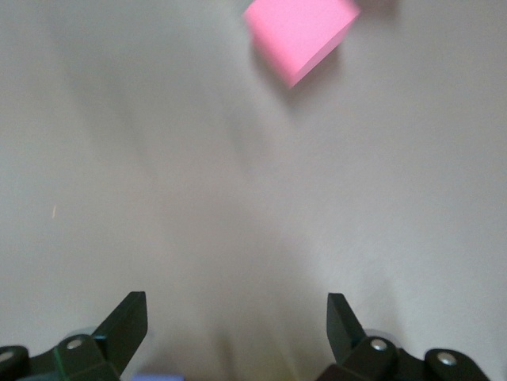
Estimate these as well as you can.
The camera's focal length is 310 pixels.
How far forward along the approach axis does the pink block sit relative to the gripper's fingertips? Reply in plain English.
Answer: It's 8.1 centimetres.
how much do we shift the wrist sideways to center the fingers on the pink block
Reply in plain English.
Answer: My estimate is 4.0 centimetres to the right.
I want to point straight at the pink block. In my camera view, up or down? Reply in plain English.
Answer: Up, toward the pink block.
